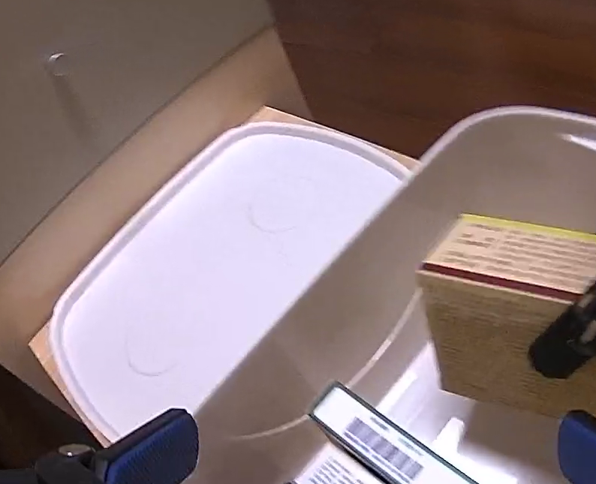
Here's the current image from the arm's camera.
Tell me: the white tub near x=530, y=133 or the point at x=17, y=188, which is nearer the camera?
a. the point at x=17, y=188
b. the white tub near x=530, y=133
b

Give an estimate of the distance between the white tub near x=530, y=133 and the point at x=362, y=389.
a. 297 mm
b. 160 mm
c. 46 mm
d. 86 mm
b

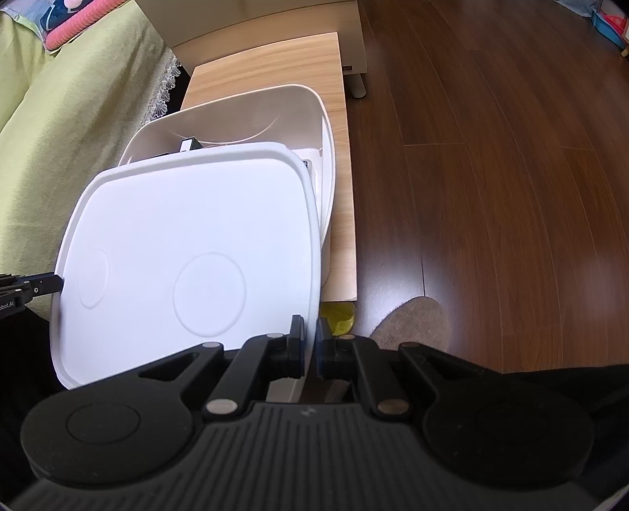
Tell me: the white lid near x=189, y=236 or the point at x=85, y=160, which is nearer the camera?
a. the point at x=85, y=160
b. the white lid near x=189, y=236
b

Give an estimate of the distance between the white lid near x=189, y=236 and the point at x=143, y=88.
a. 789 mm
b. 410 mm
a

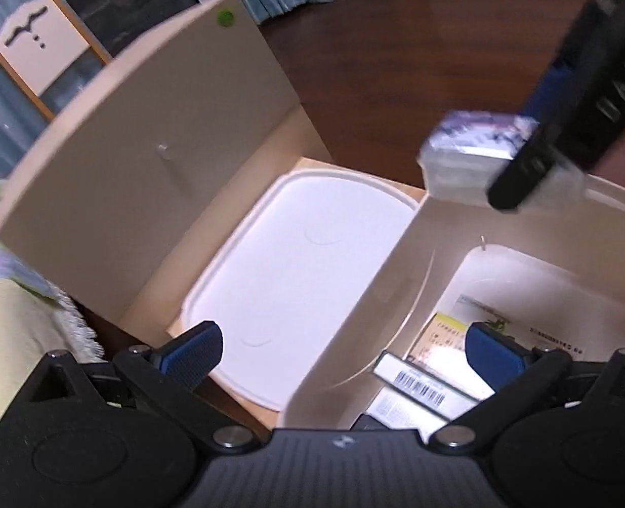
Tell me: the white lid near x=294, y=282 or the point at x=330, y=77, which is nearer the camera?
a. the point at x=330, y=77
b. the white lid near x=294, y=282
b

Give an estimate of the distance between the point at x=307, y=321 and the white lid near x=294, y=282.
a. 56 mm
b. 32 mm
c. 96 mm
a

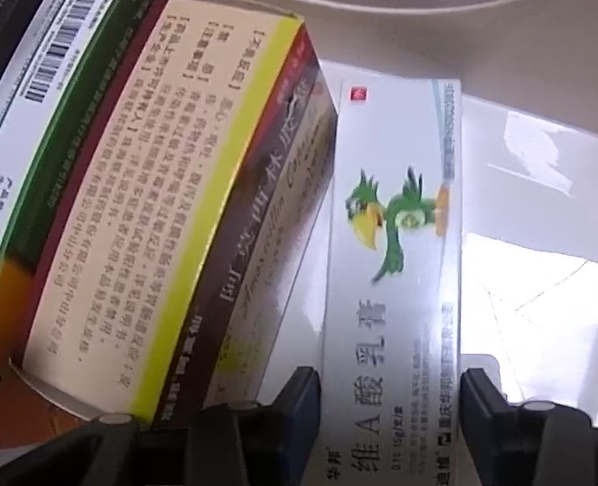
Tell me: the point at x=539, y=360 or the green-and-white barcode box near x=91, y=28, which is nearer the camera?
a. the point at x=539, y=360
b. the green-and-white barcode box near x=91, y=28
b

Give an estimate of the distance between the yellow-and-maroon box near x=170, y=209 and the point at x=43, y=242.
a. 50 mm
b. 35 mm
c. 70 mm
b

